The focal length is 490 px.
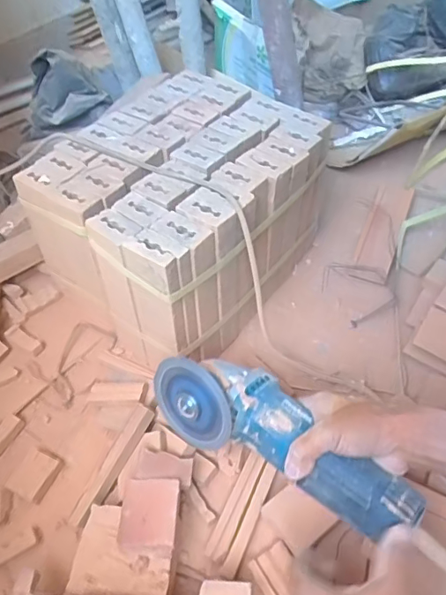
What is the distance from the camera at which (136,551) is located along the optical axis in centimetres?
51.2

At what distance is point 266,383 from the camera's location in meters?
0.488

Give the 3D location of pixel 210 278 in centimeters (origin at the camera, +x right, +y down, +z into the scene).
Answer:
(-1.5, -2.3, 59.7)

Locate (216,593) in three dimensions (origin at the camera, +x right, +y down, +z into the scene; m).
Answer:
(-0.006, 0.283, 0.474)

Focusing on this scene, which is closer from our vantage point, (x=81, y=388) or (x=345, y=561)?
(x=345, y=561)

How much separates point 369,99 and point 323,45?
0.668 ft

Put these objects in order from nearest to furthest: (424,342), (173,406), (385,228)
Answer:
(173,406)
(424,342)
(385,228)

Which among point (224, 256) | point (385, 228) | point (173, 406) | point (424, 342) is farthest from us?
point (385, 228)

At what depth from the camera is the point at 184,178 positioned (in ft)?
2.012

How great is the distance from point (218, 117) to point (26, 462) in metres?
0.520

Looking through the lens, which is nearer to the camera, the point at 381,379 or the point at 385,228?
the point at 381,379

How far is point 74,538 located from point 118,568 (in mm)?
95

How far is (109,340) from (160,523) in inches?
12.38

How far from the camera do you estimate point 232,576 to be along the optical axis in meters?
0.541

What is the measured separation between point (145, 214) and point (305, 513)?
38.3 cm

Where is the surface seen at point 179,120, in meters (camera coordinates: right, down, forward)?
(-0.062, -0.250, 0.694)

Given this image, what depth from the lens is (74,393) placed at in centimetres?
69.5

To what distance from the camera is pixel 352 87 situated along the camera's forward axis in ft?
3.480

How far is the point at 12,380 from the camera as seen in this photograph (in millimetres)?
702

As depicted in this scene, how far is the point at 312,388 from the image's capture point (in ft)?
2.229

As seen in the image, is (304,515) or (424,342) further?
(424,342)

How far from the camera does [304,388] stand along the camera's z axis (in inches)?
26.84

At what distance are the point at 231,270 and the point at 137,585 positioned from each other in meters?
0.358
